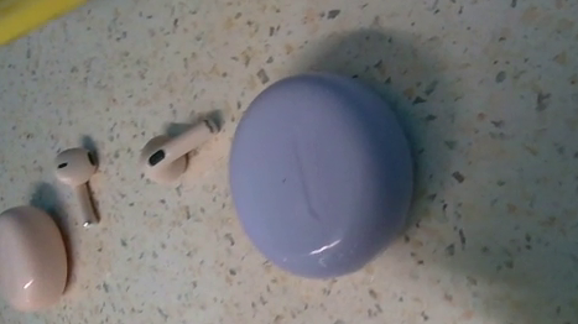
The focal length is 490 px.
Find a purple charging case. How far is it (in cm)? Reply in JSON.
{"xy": [322, 173], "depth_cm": 10.6}
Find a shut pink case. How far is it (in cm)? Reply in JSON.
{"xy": [30, 257], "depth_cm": 20.7}
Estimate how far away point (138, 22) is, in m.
0.173
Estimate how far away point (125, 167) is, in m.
0.187
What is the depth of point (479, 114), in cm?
10.3
